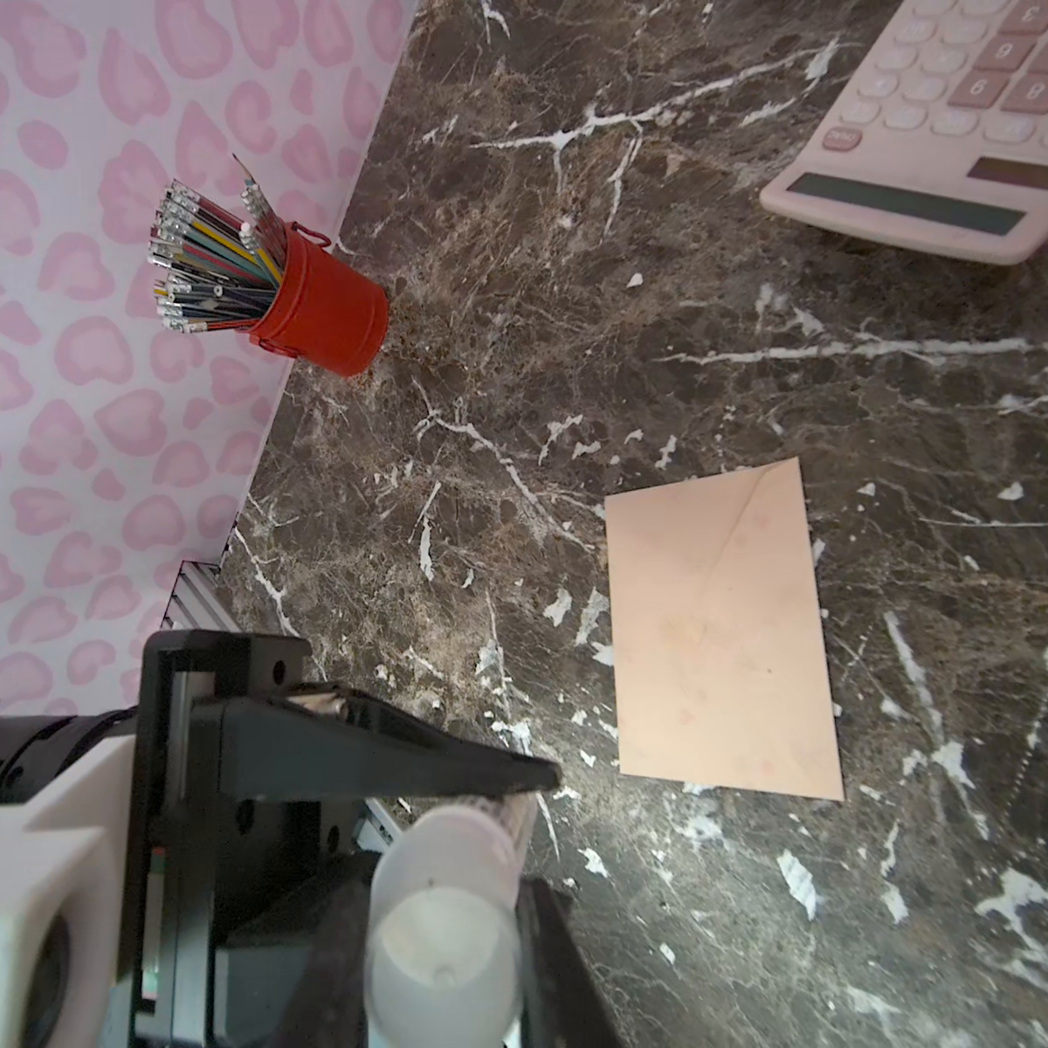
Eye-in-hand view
### In this picture, how far from the camera is the pink calculator, in m? Tell me briefly.
About 0.260 m.

### In this picture, how far from the camera is the envelope, in m? Tell me briefly.
About 0.324 m.

### I'm about to grab the envelope. How wide is it, in m? Tell me briefly.
About 0.111 m, judging by the image.

### If I drew a straight line from the envelope seen at column 724, row 636 to the pink calculator seen at column 1019, row 119, how long would it be, in m? Tell me briefly.
Approximately 0.255 m.

